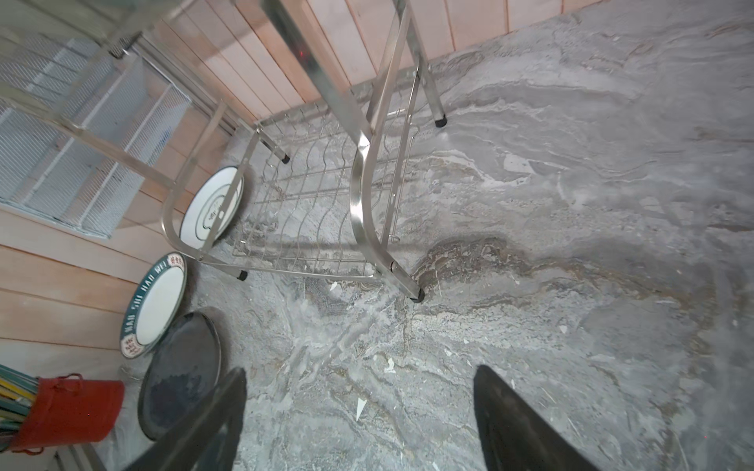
the black plate @ (182, 376) offset from gripper (L/R) (centimeters; count right as positive)	-27.0
fingertips to the black plate @ (182, 376) along approach axis (centimeters)	21.2
